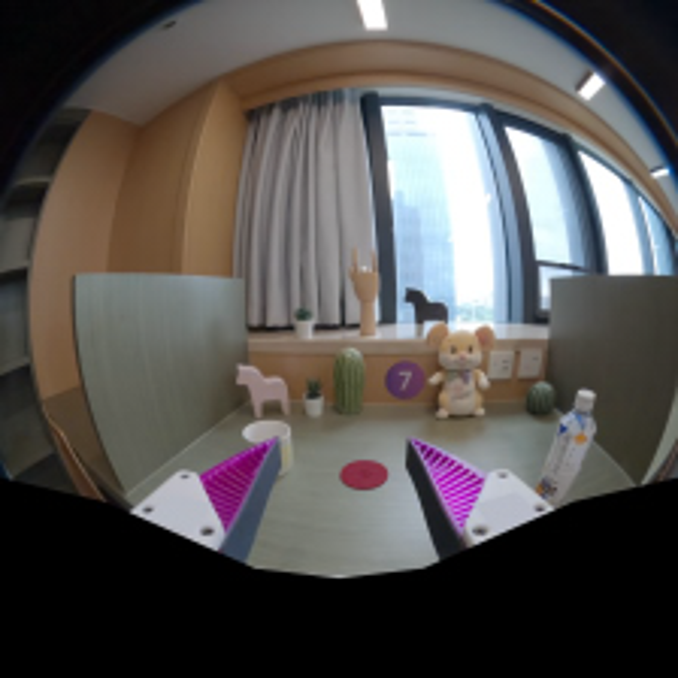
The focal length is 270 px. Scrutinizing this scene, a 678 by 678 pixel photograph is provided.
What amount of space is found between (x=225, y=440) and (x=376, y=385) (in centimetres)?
45.9

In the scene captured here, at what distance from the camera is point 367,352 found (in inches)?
30.53

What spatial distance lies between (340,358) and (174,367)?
1.393ft

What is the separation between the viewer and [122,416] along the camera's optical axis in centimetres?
33.8

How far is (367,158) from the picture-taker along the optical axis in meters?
1.041

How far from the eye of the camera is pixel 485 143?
1115mm

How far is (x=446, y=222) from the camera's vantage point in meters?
1.249

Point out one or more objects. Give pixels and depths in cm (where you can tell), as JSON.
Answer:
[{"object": "round red marker", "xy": [364, 473], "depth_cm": 45.3}, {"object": "purple can", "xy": [404, 385], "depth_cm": 76.8}, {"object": "white cup", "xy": [286, 449]}, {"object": "white toy horse", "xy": [264, 391], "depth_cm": 70.8}, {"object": "plush rabbit", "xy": [461, 370], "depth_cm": 64.5}, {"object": "clear water bottle", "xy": [570, 443]}]

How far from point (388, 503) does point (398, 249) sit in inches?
47.44

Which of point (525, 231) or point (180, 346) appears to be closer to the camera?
point (180, 346)

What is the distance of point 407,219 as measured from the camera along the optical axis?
4.158 feet

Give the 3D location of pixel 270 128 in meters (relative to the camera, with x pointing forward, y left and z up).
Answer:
(1.008, 0.357, 1.087)

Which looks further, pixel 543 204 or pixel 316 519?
pixel 543 204

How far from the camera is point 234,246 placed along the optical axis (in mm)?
1153

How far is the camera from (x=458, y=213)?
1.233 metres

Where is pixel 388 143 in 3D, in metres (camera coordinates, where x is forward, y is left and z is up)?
(1.199, -0.283, 1.119)

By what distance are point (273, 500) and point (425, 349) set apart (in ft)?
1.854

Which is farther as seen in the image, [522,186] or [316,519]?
[522,186]
